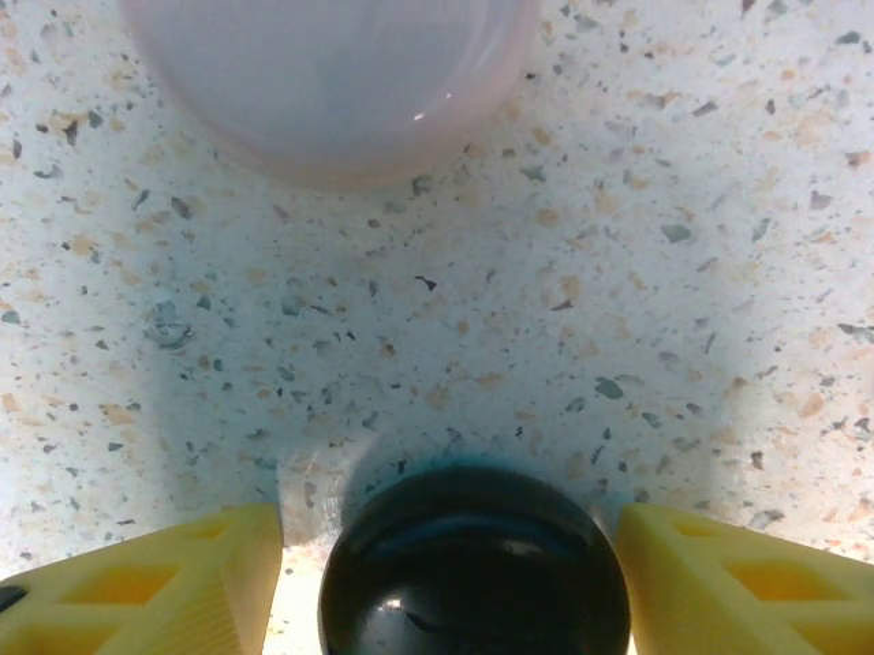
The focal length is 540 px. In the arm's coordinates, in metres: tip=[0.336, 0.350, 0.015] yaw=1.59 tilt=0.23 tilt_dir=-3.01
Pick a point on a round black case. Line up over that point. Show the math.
Round black case: at (477, 565)
Going straight down, the gripper lands at: (446, 531)
Gap right in the image: about 0.004 m
Gap up in the image: about 0.004 m
Image right, in the arm's axes = (cos(yaw), sin(yaw)) = (cos(1.59), sin(1.59)) = (-0.019, 1.000)
Image up, in the arm's axes = (-sin(yaw), cos(yaw)) = (-1.000, -0.019)
Move = gap right * image right + gap up * image up = 0.004 * (-0.019, 1.000) + 0.004 * (-1.000, -0.019) = (-0.004, 0.004) m
Goal = tip + move = (0.336, 0.350) + (-0.004, 0.004) = (0.332, 0.354) m
Length of the move = sqrt((-0.004)^2 + 0.004^2) = 0.006 m
Lined up before the move (within 0.02 m)? 0.006 < 0.02, so yes
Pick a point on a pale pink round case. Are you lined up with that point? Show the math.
Pale pink round case: at (329, 70)
Going straight down, the gripper lands at: (446, 531)
Gap right in the image: about -0.013 m
Gap up in the image: about 0.070 m
Image right, in the arm's axes = (cos(yaw), sin(yaw)) = (cos(1.59), sin(1.59)) = (-0.019, 1.000)
Image up, in the arm's axes = (-sin(yaw), cos(yaw)) = (-1.000, -0.019)
Move = gap right * image right + gap up * image up = -0.013 * (-0.019, 1.000) + 0.070 * (-1.000, -0.019) = (-0.070, -0.014) m
Goal = tip + move = (0.336, 0.350) + (-0.070, -0.014) = (0.266, 0.336) m
Length of the move = sqrt((-0.070)^2 + (-0.014)^2) = 0.071 m
Lined up (within 0.02 m)? 0.071 >= 0.02, so no
